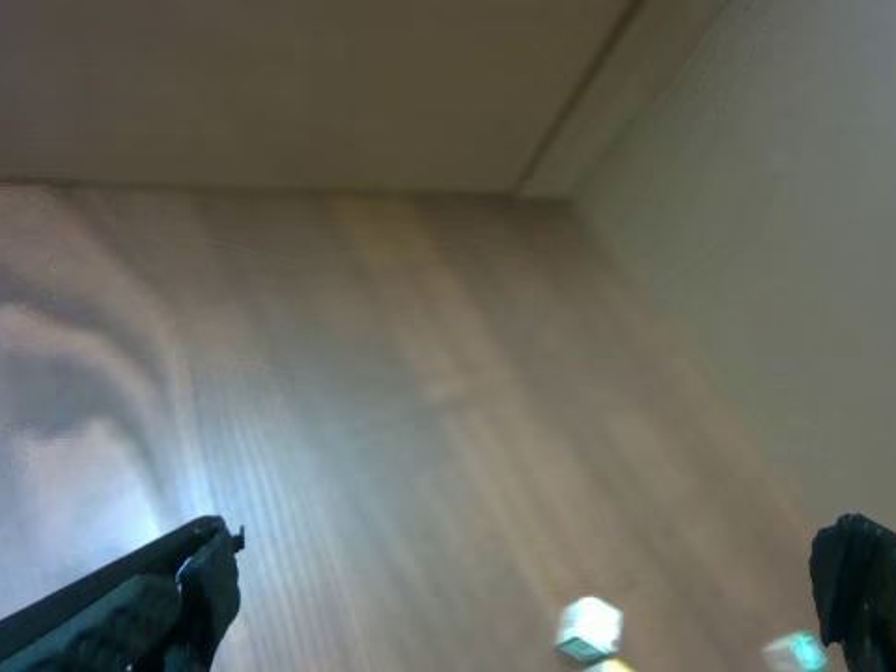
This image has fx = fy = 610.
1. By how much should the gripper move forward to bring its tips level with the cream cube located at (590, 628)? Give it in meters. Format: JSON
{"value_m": 0.223}
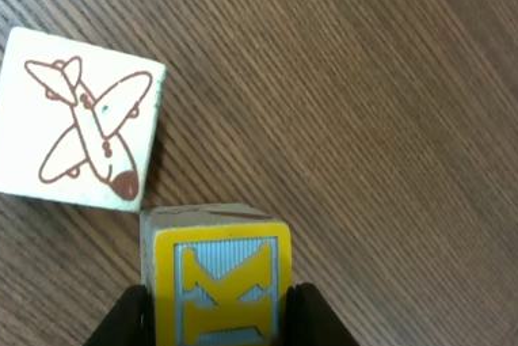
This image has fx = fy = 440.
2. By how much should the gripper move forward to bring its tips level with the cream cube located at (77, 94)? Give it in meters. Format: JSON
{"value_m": 0.008}
